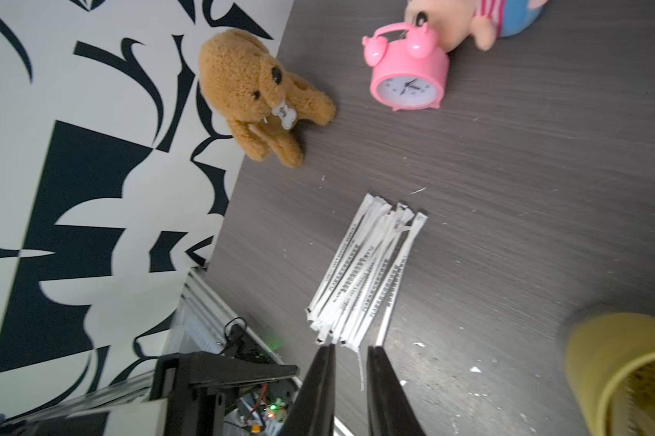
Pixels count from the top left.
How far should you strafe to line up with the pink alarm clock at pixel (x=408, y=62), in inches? From here, 2.5 inches to the right.
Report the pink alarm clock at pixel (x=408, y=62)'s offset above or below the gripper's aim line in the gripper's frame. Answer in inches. The up/down move of the end effector in its own frame that lines it up with the pink alarm clock at pixel (x=408, y=62) is 3.9 inches up.
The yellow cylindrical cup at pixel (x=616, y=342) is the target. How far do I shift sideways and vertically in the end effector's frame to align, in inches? Go 8.3 inches to the right and 3.7 inches down.
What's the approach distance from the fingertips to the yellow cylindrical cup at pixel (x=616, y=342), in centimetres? Looks like 8.3 centimetres.
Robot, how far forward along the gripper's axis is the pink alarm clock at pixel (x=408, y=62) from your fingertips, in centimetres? Estimated 29.7 centimetres.
